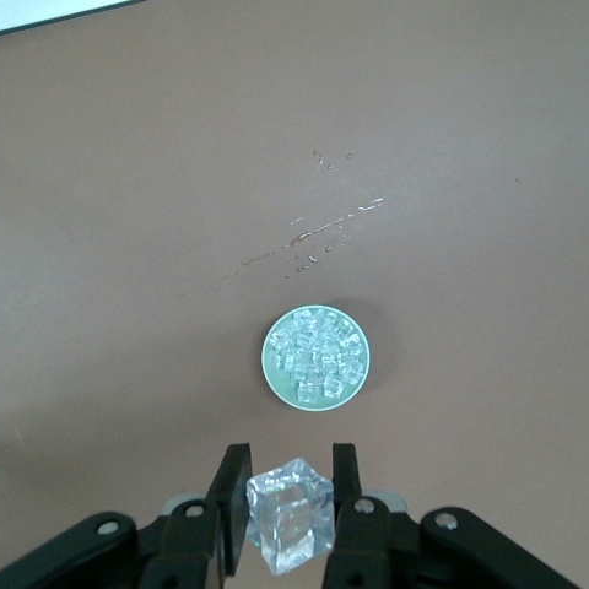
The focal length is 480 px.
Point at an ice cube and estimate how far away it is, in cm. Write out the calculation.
Pixel: (291, 515)
Edge pixels: (270, 471), (313, 556)
Apparent size = √((313 - 270)² + (556 - 471)²) = 95 px
Physical size ≈ 3.0 cm
Distance from the camera = focal length · physical size / apparent size = 480 · 3.0 / 95 = 15.2 cm
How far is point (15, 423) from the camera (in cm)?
65.3
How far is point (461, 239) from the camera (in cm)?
62.8
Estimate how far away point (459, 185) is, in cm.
62.1
